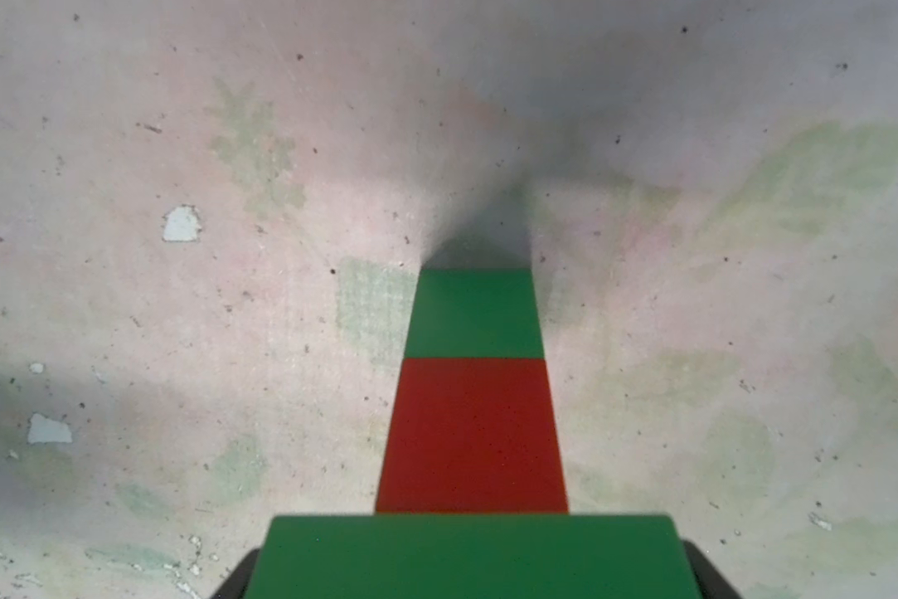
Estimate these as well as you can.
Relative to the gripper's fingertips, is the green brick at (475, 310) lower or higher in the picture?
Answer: higher
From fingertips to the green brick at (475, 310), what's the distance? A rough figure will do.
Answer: 2 inches
